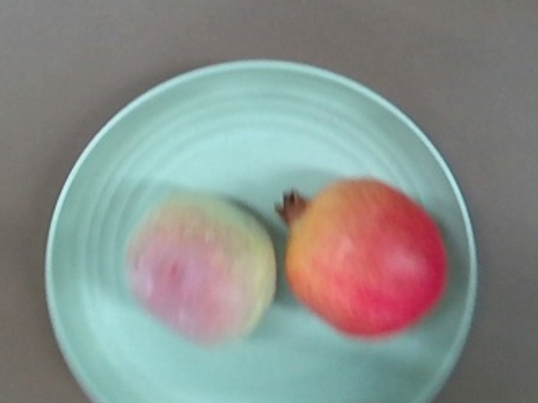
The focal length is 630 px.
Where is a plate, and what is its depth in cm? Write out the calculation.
Pixel: (246, 132)
Opposite edges: (74, 375), (444, 162)
Span in the image = sqrt((444 - 74)**2 + (375 - 162)**2) = 427 px
Physical span ~ 22.8 cm
Distance from the camera = focal length * physical span / span in the image = 630 * 22.8 / 427 = 33.6 cm
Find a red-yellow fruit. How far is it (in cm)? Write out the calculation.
Pixel: (366, 263)
Opposite edges: (355, 180), (375, 337)
Span in the image = sqrt((375 - 355)**2 + (337 - 180)**2) = 158 px
Physical span ~ 7.5 cm
Distance from the camera = focal length * physical span / span in the image = 630 * 7.5 / 158 = 29.9 cm
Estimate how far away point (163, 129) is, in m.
0.332
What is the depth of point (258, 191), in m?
0.341
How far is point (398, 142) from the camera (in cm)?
32.8
